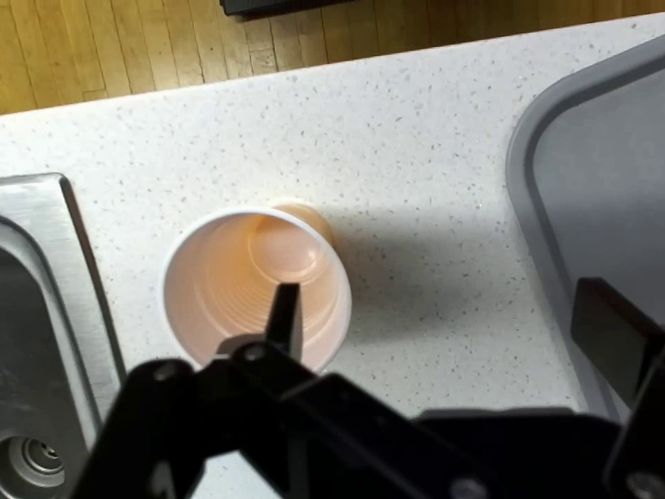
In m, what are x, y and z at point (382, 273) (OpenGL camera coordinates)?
(0.035, -0.017, -0.355)

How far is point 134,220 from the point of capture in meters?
0.359

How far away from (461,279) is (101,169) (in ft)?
0.857

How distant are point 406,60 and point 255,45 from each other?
92.9 centimetres

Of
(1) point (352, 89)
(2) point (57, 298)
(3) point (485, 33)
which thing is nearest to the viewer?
(1) point (352, 89)

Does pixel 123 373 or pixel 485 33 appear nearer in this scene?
pixel 123 373

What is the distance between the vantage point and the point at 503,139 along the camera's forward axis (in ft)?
1.071

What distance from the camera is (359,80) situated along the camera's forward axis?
0.324 meters

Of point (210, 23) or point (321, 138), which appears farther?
point (210, 23)

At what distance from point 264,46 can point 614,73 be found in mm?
981

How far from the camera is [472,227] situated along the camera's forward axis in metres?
0.342

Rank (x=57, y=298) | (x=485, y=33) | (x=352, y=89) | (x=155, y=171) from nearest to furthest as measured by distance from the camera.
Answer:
(x=352, y=89) < (x=155, y=171) < (x=57, y=298) < (x=485, y=33)

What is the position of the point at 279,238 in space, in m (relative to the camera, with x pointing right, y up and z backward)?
(-0.037, 0.008, -0.353)

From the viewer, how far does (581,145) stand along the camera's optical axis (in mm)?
321

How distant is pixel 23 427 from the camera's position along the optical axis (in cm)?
56.9

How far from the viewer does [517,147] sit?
310 millimetres

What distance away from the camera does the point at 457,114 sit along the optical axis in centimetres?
32.5

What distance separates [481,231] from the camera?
1.124 ft

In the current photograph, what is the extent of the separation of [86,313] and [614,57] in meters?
0.393

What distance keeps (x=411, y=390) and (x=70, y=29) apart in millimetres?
1212

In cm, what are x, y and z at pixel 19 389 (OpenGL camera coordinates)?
(-33.7, -15.1, -55.2)

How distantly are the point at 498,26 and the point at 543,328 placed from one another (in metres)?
0.942

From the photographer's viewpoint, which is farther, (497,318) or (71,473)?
(71,473)
